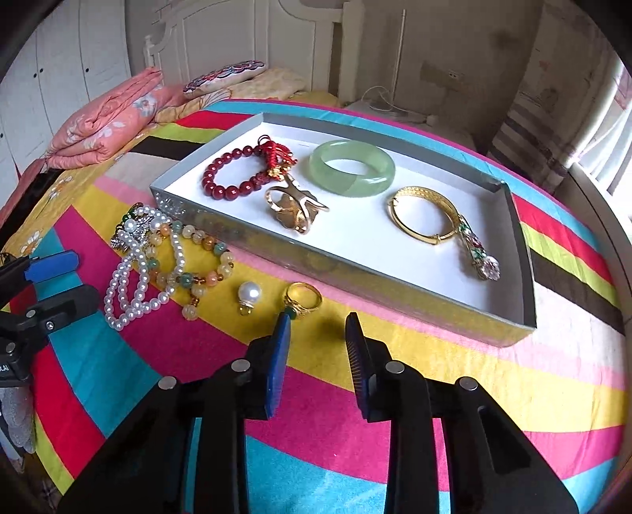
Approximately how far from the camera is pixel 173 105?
816 mm

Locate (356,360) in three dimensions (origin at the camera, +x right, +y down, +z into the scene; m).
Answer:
(0.015, 0.037, 0.086)

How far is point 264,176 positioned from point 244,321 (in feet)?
0.40

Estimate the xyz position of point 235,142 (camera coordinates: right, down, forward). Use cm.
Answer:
(-8.8, -12.8, 23.1)

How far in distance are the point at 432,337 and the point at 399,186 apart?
0.466 ft

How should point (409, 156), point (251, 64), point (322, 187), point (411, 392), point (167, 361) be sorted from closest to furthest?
point (411, 392) < point (167, 361) < point (322, 187) < point (409, 156) < point (251, 64)

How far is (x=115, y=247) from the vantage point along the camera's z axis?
0.510 ft

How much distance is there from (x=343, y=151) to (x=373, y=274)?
16.0cm

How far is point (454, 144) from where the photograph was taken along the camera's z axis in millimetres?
303

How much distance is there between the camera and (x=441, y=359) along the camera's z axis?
119mm

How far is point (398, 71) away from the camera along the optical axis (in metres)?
0.73

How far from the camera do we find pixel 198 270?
15.0 centimetres

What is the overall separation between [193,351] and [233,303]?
0.124ft

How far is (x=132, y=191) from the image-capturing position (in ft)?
0.68

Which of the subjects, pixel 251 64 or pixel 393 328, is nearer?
pixel 393 328

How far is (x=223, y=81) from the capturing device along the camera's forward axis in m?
0.69

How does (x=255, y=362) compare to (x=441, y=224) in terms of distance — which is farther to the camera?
(x=441, y=224)

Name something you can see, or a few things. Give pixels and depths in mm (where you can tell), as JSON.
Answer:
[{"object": "loose round pearl pendant", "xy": [249, 294], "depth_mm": 130}, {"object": "striped bedspread", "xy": [493, 387], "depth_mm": 105}, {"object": "red bead bracelet", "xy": [233, 176]}, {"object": "gold bangle", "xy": [424, 216]}, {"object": "grey tray", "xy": [354, 280], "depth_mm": 128}, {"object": "smooth translucent jade bangle", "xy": [351, 167]}]
